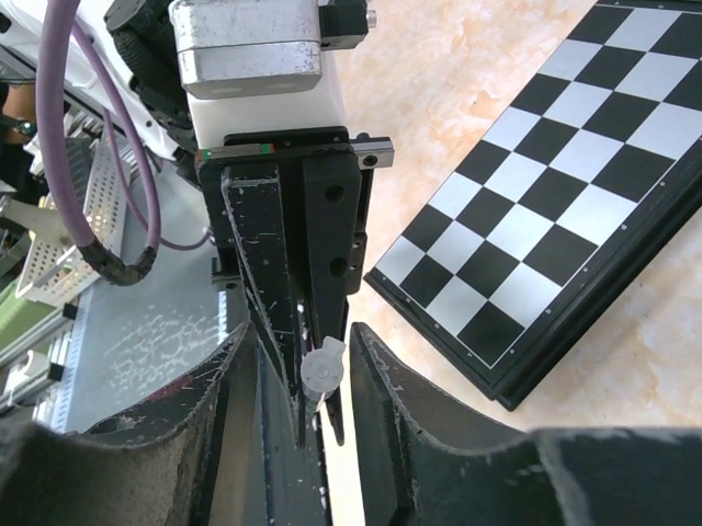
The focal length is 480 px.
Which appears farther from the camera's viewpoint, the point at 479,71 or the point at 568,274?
the point at 479,71

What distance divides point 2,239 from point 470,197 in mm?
3943

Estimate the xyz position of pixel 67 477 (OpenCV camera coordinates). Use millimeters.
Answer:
(-21, 16, 34)

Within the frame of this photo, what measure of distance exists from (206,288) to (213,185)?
1.532 feet

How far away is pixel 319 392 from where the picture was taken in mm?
129

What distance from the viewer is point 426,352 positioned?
40.2cm

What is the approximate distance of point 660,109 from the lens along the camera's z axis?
0.335m

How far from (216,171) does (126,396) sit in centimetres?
55.7

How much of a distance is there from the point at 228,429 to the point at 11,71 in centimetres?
87.7

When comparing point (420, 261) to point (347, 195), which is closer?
point (347, 195)

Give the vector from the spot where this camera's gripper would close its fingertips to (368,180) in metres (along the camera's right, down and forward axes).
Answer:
(0.022, -0.056, 0.054)

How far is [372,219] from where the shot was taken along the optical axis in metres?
0.505

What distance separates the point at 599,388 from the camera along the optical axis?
31.8 centimetres

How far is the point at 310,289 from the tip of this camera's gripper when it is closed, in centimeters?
5.1

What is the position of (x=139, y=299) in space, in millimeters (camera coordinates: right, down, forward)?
(-328, 57, 713)

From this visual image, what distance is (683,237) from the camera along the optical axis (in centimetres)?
32.9

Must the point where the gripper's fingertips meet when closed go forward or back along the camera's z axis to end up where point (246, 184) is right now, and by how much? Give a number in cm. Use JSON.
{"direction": "forward", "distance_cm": 2.1}

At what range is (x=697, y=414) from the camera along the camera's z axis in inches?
11.22

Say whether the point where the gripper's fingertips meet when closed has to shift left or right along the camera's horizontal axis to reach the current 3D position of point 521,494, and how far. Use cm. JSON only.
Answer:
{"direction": "right", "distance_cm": 2.7}

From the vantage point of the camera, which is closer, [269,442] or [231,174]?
[231,174]

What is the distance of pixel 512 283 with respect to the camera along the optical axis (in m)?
0.343

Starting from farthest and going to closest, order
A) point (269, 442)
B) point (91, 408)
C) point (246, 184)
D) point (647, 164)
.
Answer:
point (91, 408)
point (269, 442)
point (647, 164)
point (246, 184)

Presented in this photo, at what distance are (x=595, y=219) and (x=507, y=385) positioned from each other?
12.5 cm

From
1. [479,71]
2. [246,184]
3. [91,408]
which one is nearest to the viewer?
[246,184]

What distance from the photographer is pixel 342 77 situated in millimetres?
655

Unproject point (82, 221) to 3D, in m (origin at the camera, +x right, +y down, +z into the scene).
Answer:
(-0.089, -0.014, 0.152)

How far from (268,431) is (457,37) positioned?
0.477 metres
